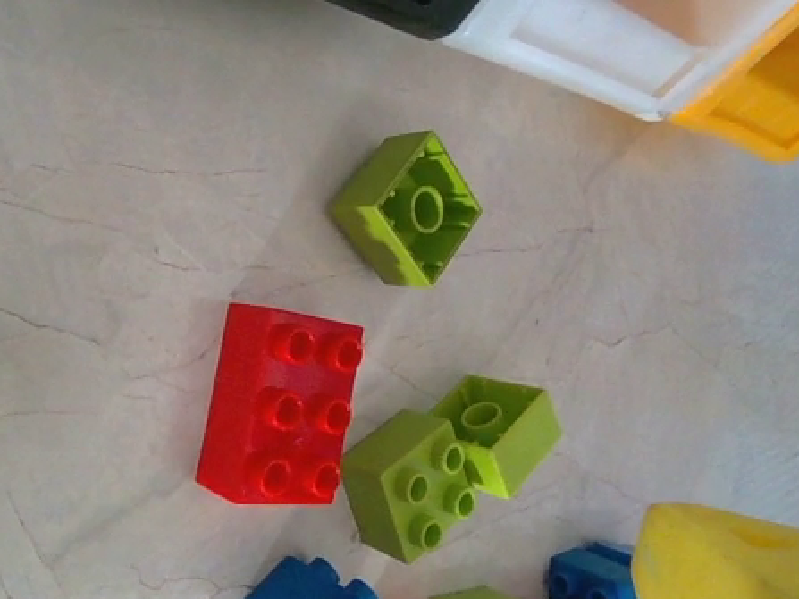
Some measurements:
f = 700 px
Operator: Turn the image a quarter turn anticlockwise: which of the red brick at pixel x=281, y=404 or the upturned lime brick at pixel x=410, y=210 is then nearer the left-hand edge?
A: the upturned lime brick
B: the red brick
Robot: A: the upturned lime brick
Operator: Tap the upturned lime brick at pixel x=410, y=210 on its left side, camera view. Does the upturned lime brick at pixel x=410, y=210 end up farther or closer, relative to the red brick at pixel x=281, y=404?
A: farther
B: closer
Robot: A: farther
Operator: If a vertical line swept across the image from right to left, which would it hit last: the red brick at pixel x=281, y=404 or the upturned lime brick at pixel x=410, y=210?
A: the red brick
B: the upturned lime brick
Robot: A: the red brick
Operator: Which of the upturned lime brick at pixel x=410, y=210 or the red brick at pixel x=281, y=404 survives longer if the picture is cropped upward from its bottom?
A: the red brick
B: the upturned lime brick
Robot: B: the upturned lime brick
